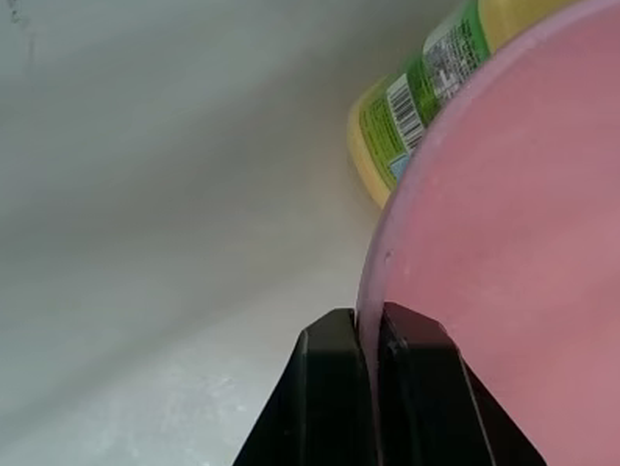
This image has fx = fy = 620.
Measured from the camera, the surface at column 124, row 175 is 26 cm away.
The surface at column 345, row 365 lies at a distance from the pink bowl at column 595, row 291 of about 9 cm.
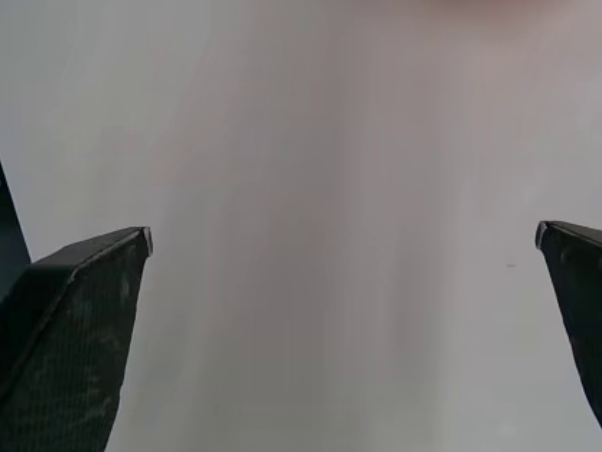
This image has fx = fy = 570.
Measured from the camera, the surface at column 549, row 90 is 22 cm away.
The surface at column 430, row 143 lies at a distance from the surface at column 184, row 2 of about 12 cm.
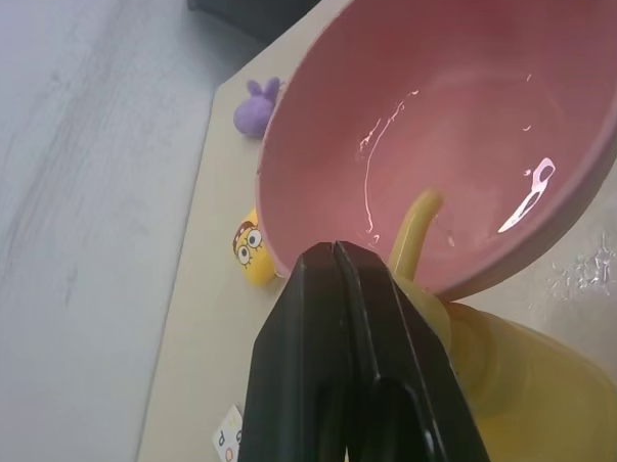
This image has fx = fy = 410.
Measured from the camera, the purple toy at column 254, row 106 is 61 cm away.
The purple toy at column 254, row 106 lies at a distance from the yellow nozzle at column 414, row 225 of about 55 cm.
